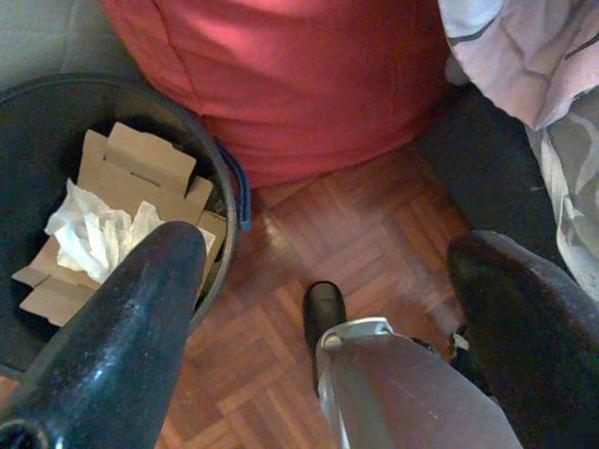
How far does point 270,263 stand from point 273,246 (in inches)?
1.14

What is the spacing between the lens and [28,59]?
35.9 cm

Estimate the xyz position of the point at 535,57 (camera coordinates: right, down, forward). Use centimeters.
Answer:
(19.7, -13.7, 30.5)

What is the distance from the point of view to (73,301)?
436mm

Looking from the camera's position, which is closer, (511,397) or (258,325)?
(511,397)

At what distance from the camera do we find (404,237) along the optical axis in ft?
2.112

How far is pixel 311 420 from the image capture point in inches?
24.02

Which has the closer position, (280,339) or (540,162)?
(540,162)

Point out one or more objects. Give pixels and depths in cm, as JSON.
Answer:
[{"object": "black bin", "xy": [220, 177], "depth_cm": 36.6}]

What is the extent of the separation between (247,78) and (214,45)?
0.049 meters

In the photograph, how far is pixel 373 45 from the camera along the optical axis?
34.3 cm

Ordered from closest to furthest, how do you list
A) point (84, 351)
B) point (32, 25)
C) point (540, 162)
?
1. point (84, 351)
2. point (32, 25)
3. point (540, 162)

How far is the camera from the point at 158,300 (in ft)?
0.227

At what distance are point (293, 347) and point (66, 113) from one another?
45.9 cm

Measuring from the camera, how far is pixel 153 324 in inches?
2.62

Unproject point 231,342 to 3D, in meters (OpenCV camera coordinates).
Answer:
(-0.110, 0.197, 0.615)

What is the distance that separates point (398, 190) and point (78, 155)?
1.592 feet

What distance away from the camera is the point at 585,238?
0.391m
